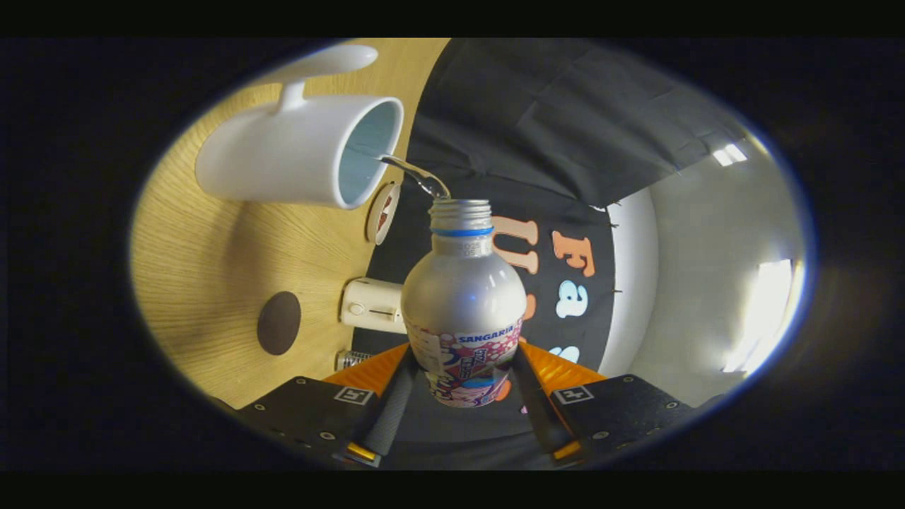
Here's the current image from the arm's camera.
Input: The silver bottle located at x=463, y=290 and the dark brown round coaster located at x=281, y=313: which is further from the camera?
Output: The dark brown round coaster
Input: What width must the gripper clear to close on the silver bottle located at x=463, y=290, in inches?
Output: 2.4 inches
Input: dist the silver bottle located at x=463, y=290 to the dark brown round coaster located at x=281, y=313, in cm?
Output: 21.2 centimeters
